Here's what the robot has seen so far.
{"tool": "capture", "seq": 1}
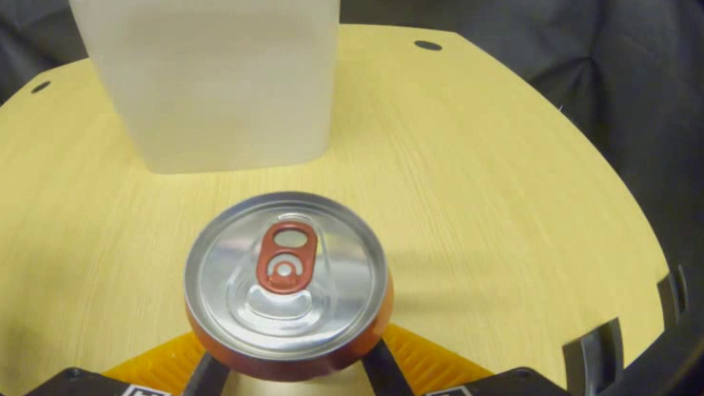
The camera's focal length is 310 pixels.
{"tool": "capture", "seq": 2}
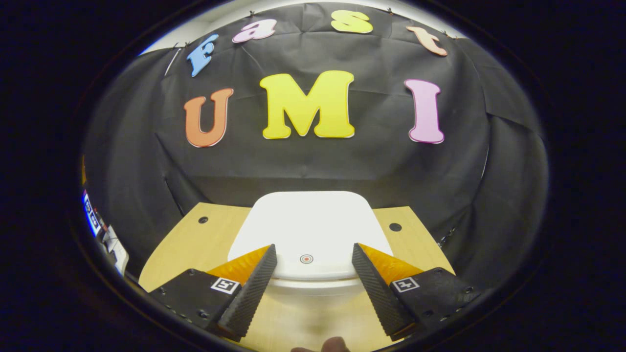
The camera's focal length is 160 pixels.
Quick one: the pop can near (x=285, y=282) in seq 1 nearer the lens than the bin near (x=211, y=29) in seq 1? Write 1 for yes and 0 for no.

1

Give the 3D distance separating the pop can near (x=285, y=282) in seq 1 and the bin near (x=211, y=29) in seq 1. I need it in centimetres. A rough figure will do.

17 centimetres.

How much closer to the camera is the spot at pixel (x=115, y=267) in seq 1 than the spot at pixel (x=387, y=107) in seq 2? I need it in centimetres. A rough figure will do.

29 centimetres.

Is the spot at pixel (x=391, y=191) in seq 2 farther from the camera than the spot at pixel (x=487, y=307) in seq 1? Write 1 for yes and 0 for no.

1

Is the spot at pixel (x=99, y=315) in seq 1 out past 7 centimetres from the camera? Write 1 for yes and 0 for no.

1

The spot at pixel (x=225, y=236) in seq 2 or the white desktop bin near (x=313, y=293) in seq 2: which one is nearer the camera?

The white desktop bin near (x=313, y=293) in seq 2.

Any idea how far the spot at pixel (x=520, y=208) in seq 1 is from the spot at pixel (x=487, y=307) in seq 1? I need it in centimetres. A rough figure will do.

11 centimetres.

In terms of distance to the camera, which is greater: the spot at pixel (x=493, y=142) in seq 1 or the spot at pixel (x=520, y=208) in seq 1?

The spot at pixel (x=493, y=142) in seq 1.

